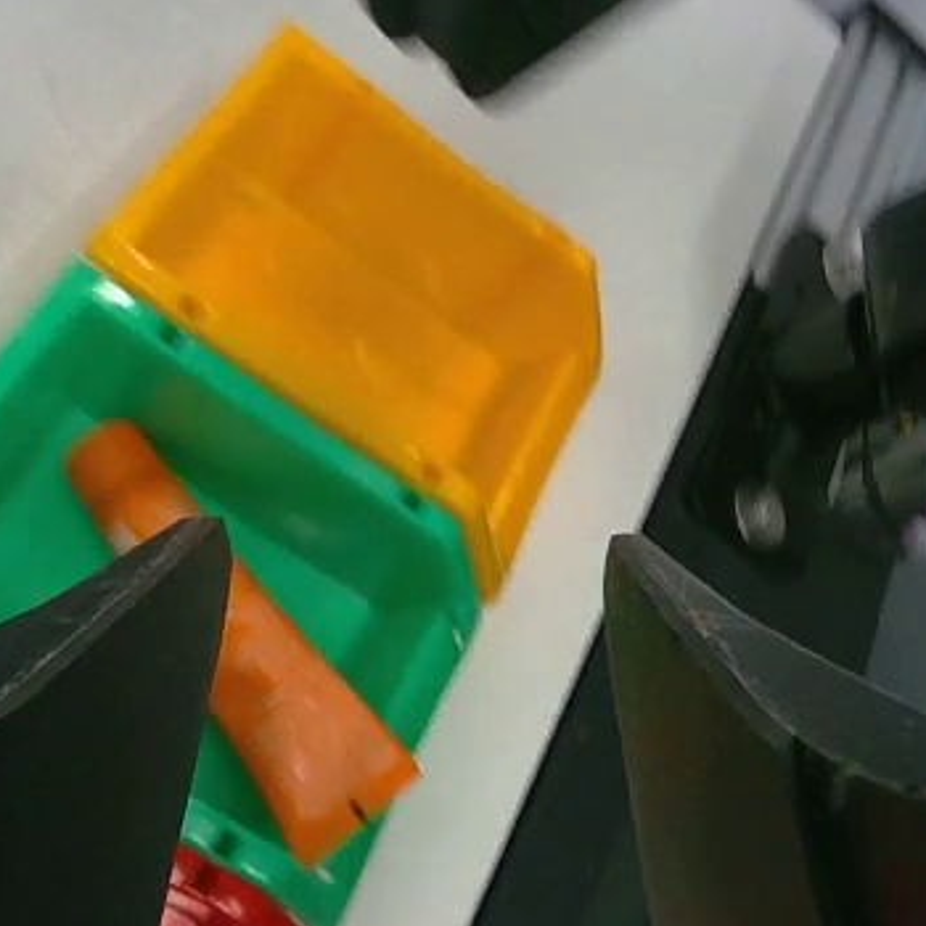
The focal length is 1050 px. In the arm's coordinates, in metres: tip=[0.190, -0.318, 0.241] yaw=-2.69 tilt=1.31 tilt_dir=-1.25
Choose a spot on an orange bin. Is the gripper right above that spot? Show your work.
Orange bin: pixel (308, 234)
Where the gripper would land: (131, 717)
Error right in the image ≈ 0.044 m
Error up in the image ≈ 0.193 m
Image right, in the arm's axes = (cos(yaw), sin(yaw)) = (cos(-2.69), sin(-2.69)) = (-0.900, -0.436)
Image up, in the arm's axes = (-sin(yaw), cos(yaw)) = (0.436, -0.900)
Move = error right * image right + error up * image up = 0.044 * (-0.900, -0.436) + 0.193 * (0.436, -0.900) = (0.045, -0.193) m
Goal = tip + move = (0.190, -0.318) + (0.045, -0.193) = (0.235, -0.511) m
Distance to move = sqrt(0.045^2 + (-0.193)^2) = 0.198 m
Lined up (within 0.02 m)? 0.198 >= 0.02, so no
